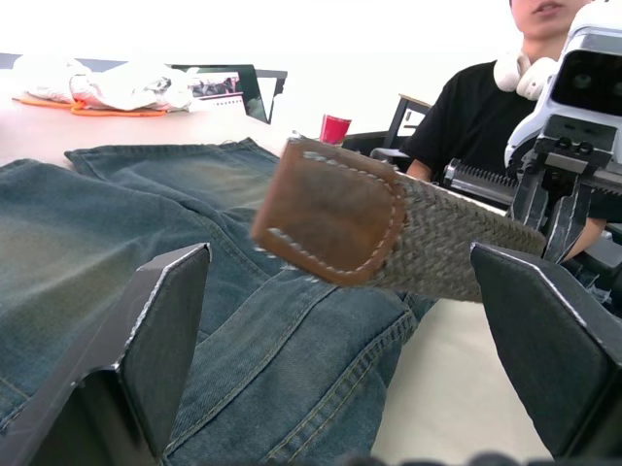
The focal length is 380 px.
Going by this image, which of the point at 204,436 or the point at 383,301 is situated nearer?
the point at 204,436

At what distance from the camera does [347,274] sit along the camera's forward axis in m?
0.109

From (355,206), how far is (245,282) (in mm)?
195

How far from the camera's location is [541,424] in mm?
72

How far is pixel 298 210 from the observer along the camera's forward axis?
10.1cm

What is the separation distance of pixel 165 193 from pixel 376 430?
0.932 feet

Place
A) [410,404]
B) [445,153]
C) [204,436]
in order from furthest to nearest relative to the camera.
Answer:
[445,153] → [410,404] → [204,436]

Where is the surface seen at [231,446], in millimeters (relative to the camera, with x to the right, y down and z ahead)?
(-35, 95, 167)

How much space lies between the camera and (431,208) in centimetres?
11.9

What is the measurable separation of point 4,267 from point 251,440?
0.653 ft

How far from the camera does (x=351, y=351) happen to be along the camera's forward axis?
221 mm

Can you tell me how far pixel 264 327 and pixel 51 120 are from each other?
1.581 ft

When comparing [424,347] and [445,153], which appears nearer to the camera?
[424,347]

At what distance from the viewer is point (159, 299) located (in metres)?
0.068

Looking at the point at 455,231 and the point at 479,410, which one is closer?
the point at 455,231

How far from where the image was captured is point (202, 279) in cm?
9.4

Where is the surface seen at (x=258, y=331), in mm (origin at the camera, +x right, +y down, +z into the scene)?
(-32, 60, 229)

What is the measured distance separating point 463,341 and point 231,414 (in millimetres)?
191

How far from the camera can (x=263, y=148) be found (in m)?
0.638

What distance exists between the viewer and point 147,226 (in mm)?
318

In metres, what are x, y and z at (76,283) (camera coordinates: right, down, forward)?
(-0.150, 0.034, 0.242)

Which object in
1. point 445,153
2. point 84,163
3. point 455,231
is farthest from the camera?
point 445,153

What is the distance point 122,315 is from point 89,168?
39.3 centimetres
